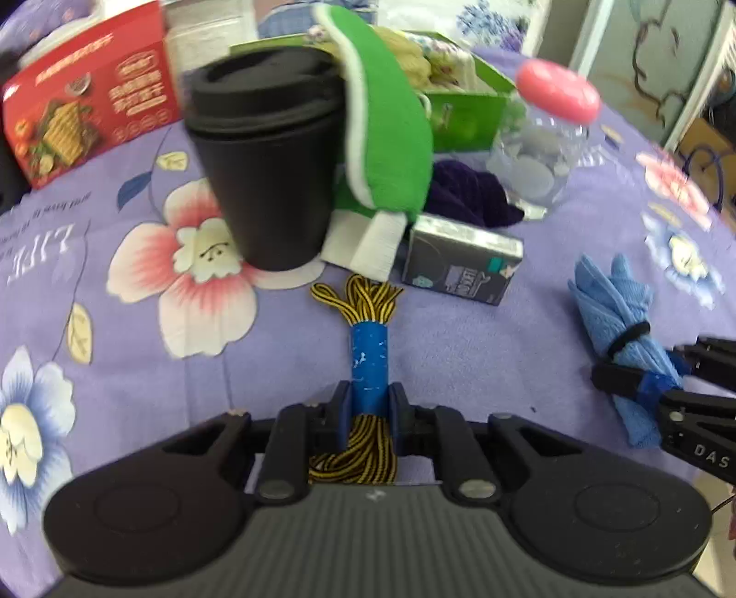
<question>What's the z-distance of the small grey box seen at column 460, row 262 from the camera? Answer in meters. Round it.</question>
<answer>0.19 m</answer>
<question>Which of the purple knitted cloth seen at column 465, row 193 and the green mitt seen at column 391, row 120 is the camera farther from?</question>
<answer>the purple knitted cloth</answer>
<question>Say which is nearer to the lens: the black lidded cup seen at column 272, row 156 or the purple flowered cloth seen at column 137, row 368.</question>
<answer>the black lidded cup</answer>
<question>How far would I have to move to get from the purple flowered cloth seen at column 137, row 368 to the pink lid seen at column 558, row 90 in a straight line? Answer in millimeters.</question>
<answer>316 mm</answer>
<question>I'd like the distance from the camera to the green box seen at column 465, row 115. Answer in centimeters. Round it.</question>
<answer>27 cm</answer>
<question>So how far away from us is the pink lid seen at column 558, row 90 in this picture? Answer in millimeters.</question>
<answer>172 mm</answer>
